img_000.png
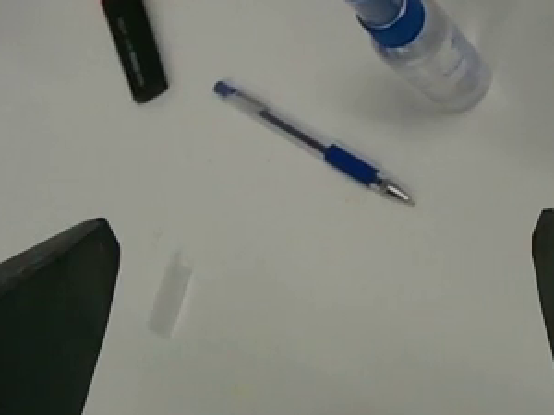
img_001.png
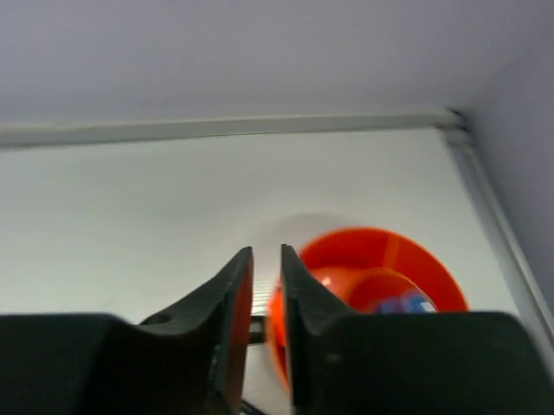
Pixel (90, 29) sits 31.0 centimetres from the camera.
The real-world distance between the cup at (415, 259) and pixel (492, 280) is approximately 15.2 centimetres.
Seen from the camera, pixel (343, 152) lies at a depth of 41.8 centimetres.
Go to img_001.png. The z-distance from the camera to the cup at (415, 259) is 27.1 centimetres.
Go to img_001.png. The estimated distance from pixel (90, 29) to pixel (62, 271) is 22.6 centimetres.
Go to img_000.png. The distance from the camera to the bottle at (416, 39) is 26.6 centimetres.
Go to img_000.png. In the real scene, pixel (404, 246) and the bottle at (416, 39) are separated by 12.1 centimetres, point to point.
